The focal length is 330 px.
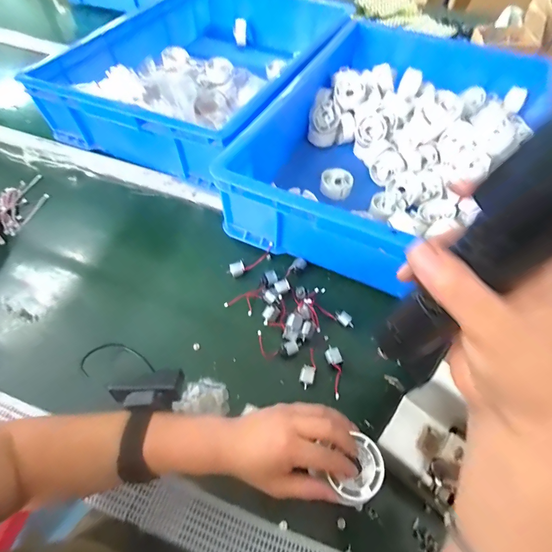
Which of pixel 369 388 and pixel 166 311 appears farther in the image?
pixel 166 311

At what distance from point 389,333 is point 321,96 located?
1.463 feet

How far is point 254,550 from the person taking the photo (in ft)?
1.040

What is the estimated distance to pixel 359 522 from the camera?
34.4 cm

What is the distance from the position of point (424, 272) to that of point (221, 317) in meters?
0.348

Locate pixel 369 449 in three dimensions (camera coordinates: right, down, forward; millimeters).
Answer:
(88, 163, 310)

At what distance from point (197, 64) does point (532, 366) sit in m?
0.855

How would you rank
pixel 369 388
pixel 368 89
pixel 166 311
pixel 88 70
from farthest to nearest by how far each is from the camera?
pixel 88 70
pixel 368 89
pixel 166 311
pixel 369 388

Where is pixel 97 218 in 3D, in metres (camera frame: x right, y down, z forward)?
(-0.306, -0.098, 0.566)

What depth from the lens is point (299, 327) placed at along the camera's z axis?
1.418 ft

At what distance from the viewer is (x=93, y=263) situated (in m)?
0.533

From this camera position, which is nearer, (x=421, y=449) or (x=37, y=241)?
(x=421, y=449)

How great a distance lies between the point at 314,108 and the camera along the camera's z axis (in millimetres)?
621

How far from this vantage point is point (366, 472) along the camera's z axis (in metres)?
0.304

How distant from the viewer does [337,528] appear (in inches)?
13.54

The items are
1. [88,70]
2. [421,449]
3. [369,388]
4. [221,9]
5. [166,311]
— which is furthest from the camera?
[221,9]

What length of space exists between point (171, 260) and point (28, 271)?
217 mm

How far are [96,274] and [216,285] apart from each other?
0.203 m

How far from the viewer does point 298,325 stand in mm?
433

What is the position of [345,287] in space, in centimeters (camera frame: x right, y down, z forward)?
(10.1, 1.7, 48.3)

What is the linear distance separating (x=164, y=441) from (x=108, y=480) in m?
0.062

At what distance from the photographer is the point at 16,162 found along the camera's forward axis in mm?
631

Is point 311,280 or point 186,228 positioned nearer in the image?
point 311,280
